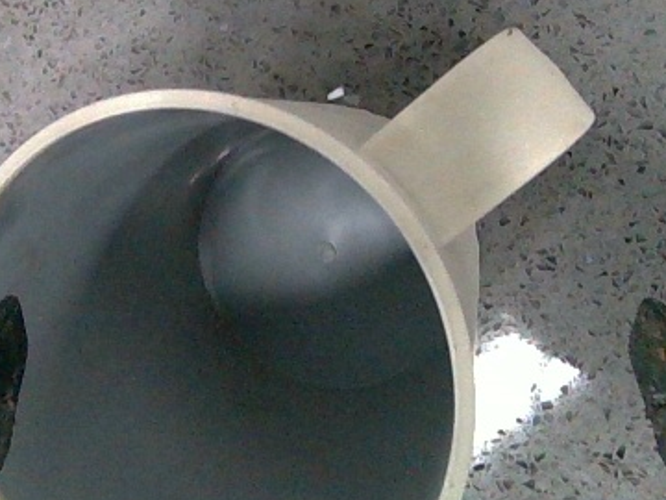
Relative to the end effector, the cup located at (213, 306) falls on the left.
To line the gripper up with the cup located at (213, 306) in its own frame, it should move 1.8 cm left and 7.1 cm down.
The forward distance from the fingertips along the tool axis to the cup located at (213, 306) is 7.9 cm.
